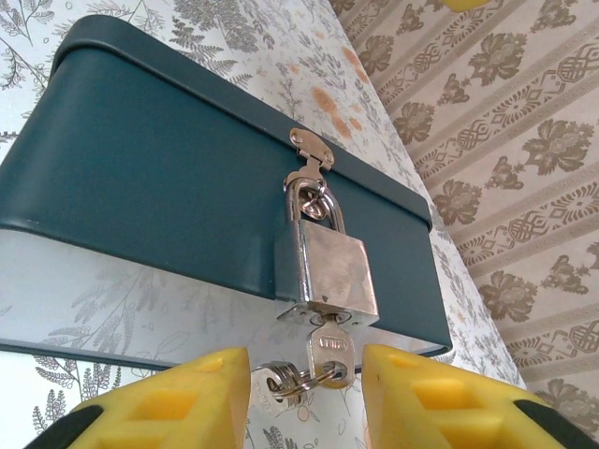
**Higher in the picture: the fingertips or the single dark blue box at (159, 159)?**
the single dark blue box at (159, 159)

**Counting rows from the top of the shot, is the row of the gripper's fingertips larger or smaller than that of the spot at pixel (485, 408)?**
smaller

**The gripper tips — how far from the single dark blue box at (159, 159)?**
2.7 inches

